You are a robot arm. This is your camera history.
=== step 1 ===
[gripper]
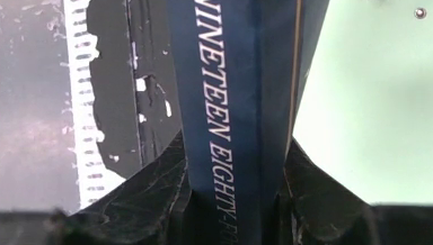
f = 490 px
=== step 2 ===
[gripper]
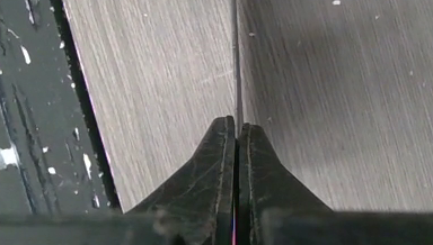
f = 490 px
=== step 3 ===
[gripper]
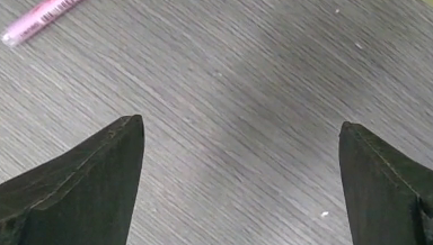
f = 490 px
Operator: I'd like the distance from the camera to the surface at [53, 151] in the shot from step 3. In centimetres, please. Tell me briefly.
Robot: Roughly 28 cm.
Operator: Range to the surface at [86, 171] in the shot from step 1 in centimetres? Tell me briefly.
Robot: Roughly 46 cm.
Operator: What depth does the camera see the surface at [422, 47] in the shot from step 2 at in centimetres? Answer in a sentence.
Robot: Its depth is about 32 cm.
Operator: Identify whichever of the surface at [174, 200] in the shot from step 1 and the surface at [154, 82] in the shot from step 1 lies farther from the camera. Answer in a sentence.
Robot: The surface at [154, 82] in the shot from step 1 is further away.
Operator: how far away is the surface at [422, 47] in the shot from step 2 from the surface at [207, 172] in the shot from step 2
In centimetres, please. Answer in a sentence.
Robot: My estimate is 27 cm.
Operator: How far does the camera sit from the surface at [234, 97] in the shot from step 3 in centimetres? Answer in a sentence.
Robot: The surface at [234, 97] in the shot from step 3 sits about 26 cm away.
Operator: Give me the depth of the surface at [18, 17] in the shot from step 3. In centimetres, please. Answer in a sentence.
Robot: It's 27 cm away.
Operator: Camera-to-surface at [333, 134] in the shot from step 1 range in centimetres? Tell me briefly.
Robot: 38 cm or so.
